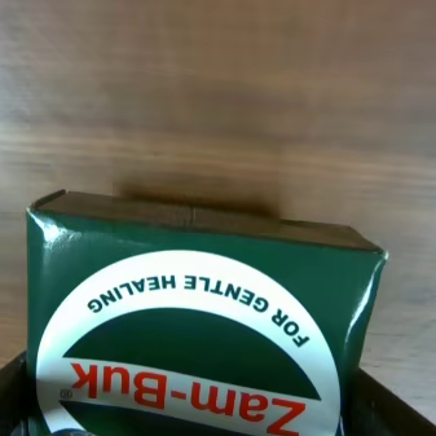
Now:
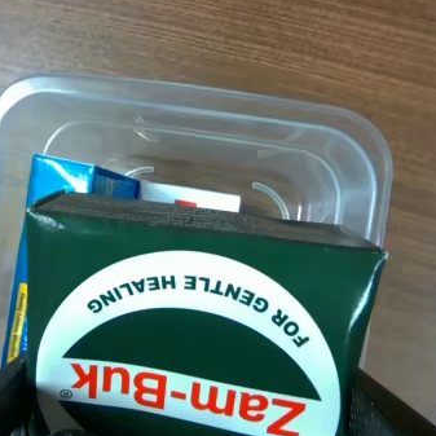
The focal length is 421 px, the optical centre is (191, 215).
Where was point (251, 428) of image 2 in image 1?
moved
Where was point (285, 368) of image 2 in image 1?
moved
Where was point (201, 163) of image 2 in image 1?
out of view
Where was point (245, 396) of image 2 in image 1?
moved
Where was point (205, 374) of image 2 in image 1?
moved
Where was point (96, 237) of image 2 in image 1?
moved
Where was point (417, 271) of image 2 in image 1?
out of view
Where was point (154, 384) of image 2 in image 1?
moved
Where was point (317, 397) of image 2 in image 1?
moved
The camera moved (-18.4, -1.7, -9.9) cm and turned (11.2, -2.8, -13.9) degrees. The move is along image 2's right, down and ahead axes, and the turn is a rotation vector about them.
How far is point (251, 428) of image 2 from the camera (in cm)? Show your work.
In image 1: it moved, so can't triangulate
Depth by eye ≈ 7.5 cm
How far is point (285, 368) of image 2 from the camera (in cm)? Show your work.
In image 1: it moved, so can't triangulate
Depth by eye ≈ 7.3 cm
